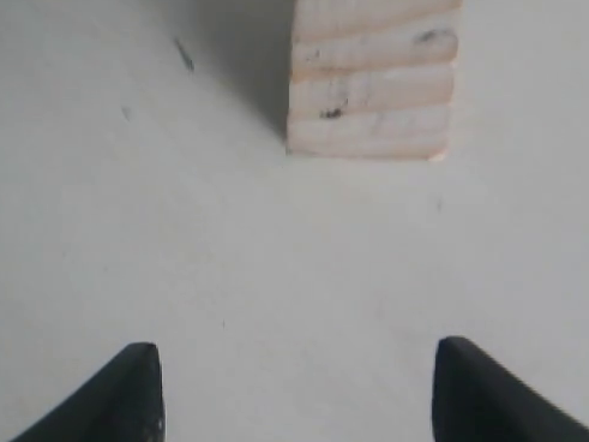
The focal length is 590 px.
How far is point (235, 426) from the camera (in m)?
0.250
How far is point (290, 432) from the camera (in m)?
0.248
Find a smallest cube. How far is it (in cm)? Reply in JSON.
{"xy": [373, 47], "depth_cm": 17.9}
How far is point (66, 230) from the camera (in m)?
0.251
